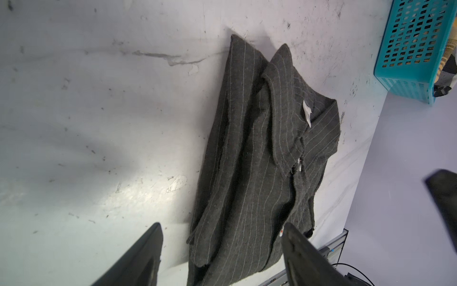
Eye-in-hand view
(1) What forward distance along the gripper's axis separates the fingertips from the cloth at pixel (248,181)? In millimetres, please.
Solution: Looks like 46 millimetres.
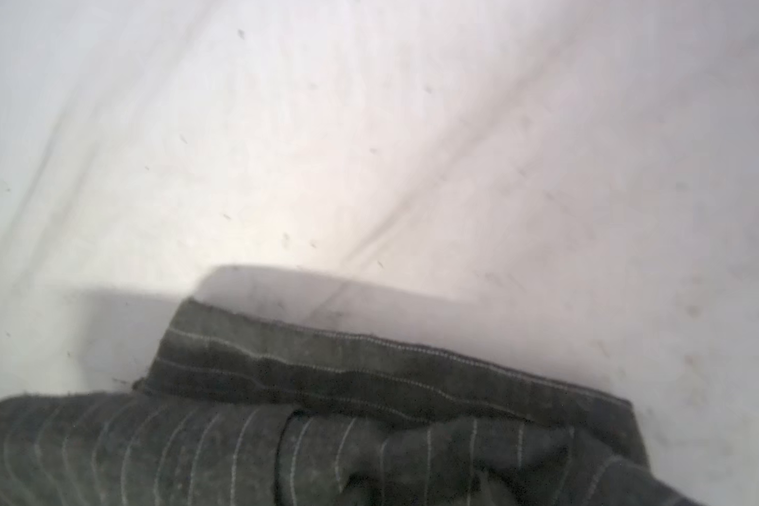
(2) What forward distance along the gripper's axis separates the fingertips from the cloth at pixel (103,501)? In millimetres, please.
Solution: Looks like 7 millimetres.
